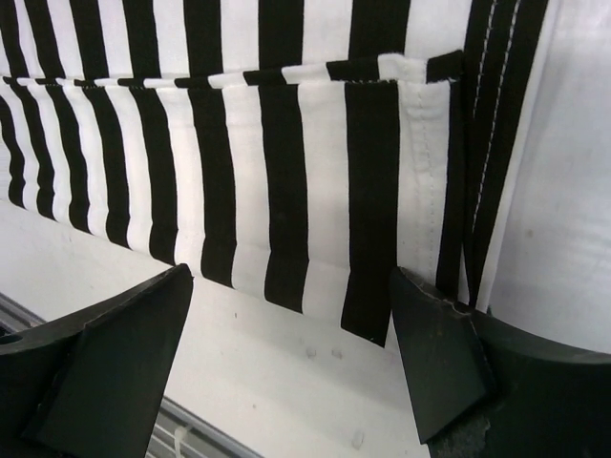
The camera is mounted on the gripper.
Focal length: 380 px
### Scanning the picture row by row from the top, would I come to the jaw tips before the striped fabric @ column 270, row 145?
No.

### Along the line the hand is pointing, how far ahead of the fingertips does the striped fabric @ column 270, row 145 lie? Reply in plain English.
In the pointing direction, the distance still to close between the jaws and the striped fabric is 5.0 centimeters.

